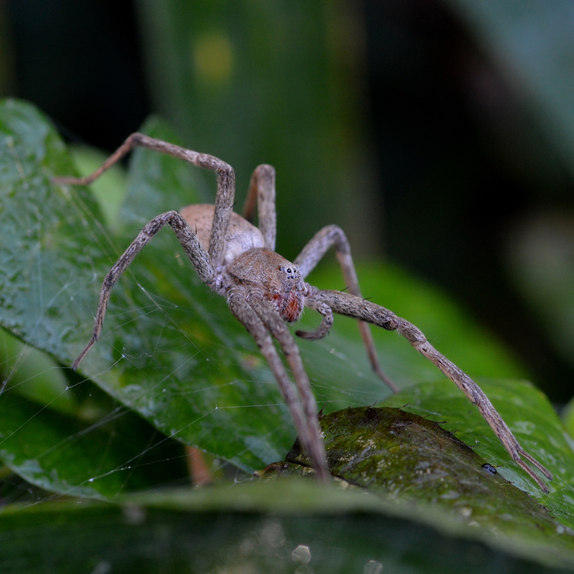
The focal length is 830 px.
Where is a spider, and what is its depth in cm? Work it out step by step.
Location: (279, 289)
Opposite edges: (106, 161), (545, 489)
Size in the image = sqrt((545 - 106)**2 + (489 - 161)**2) = 548 px
Real size ~ 5.5 cm
Depth = focal length * real size / size in the image = 830 * 5.5 / 548 = 8.3 cm
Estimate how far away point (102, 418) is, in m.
0.064
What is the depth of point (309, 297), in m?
0.085
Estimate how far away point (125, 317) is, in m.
0.069
